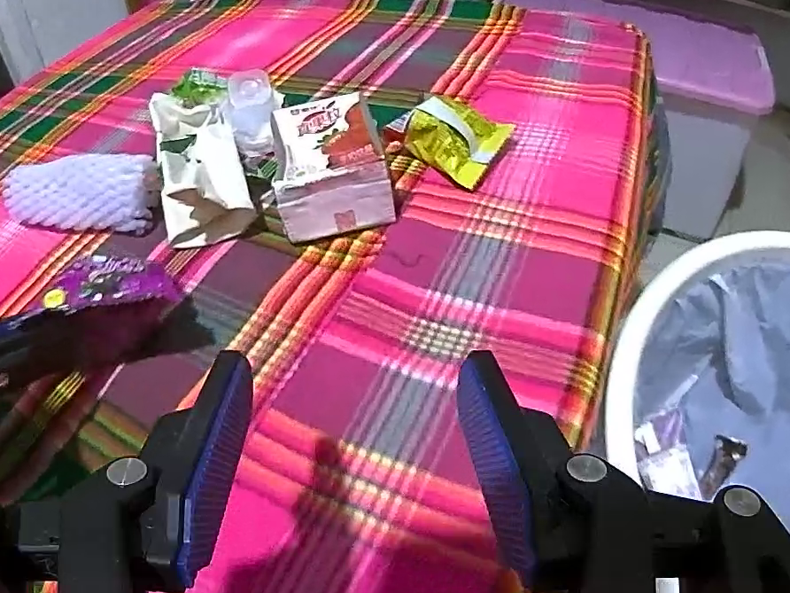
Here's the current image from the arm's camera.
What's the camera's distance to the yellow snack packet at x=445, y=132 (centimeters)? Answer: 26.8 cm.
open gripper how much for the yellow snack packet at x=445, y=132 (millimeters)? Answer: 49 mm.
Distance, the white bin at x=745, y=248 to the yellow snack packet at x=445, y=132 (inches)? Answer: 7.1 in.
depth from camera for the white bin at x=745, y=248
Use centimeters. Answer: 24.0 cm.
